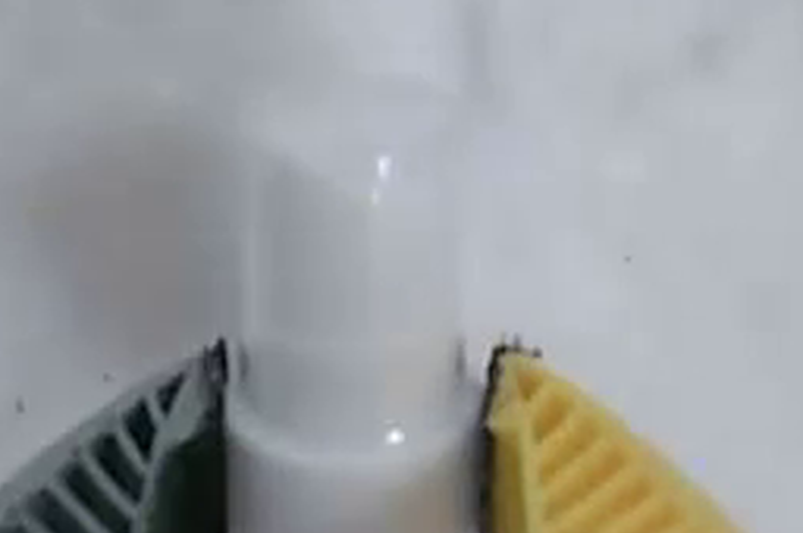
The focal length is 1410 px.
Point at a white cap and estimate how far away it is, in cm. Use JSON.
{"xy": [356, 399], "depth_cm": 11.8}
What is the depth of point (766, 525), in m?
0.15
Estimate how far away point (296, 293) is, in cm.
11.8
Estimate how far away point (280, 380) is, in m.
0.12
